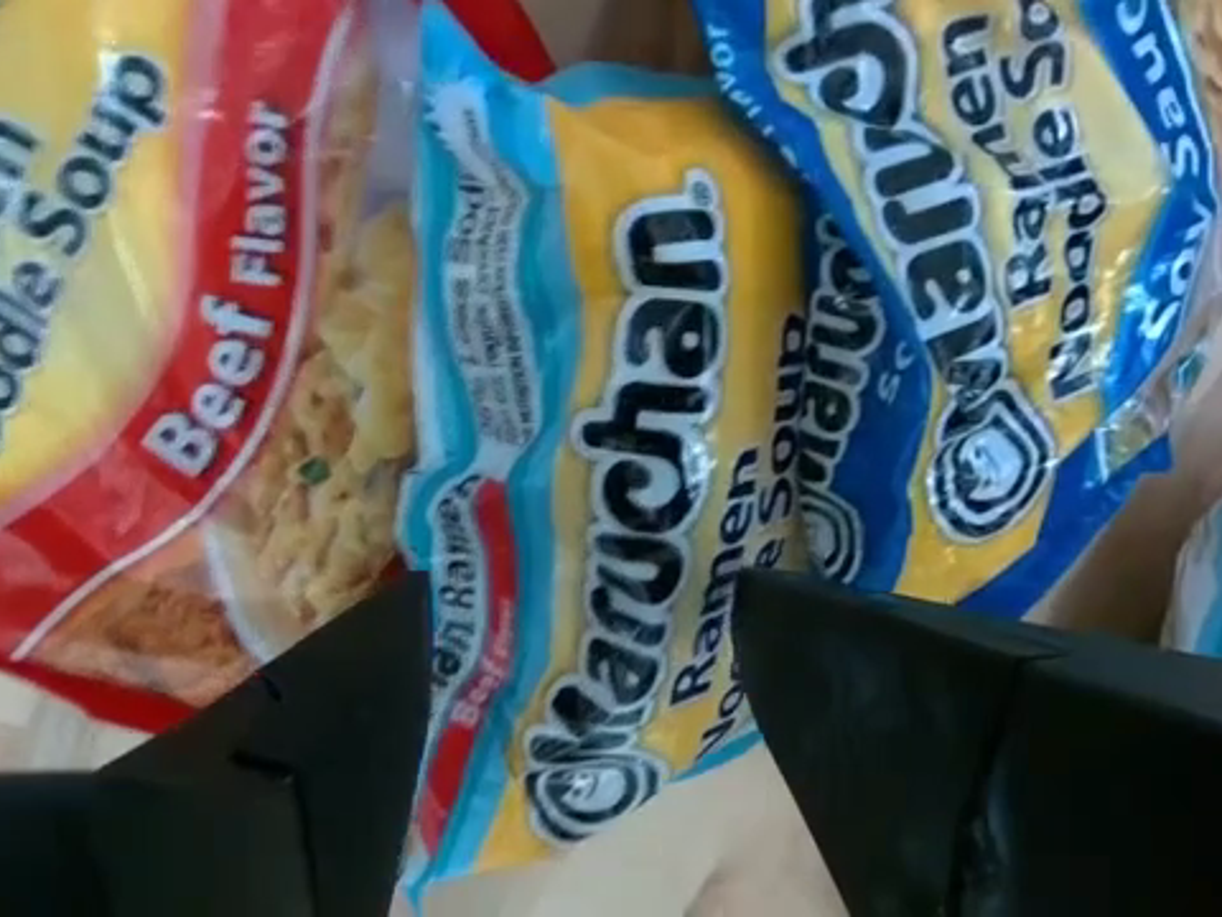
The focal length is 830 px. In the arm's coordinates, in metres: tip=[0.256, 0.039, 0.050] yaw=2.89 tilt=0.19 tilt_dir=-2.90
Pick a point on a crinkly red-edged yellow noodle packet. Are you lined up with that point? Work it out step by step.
Crinkly red-edged yellow noodle packet: at (49, 411)
Spot straight below the gripper: (574, 594)
Gap right in the picture ≈ -0.073 m
Gap up in the picture ≈ 0.024 m
Picture right, in the arm's axes = (cos(yaw), sin(yaw)) = (cos(2.89), sin(2.89)) = (-0.969, 0.249)
Picture up, in the arm's axes = (-sin(yaw), cos(yaw)) = (-0.249, -0.969)
Move = gap right × picture right + gap up × picture up = -0.073 × (-0.969, 0.249) + 0.024 × (-0.249, -0.969) = (0.065, -0.041) m
New position = tip + move = (0.256, 0.039) + (0.065, -0.041) = (0.321, -0.002) m
Distance to move = √(0.065² + (-0.041)²) = 0.077 m
Lined up (within 0.02 m)? 0.077 ≥ 0.02, so no
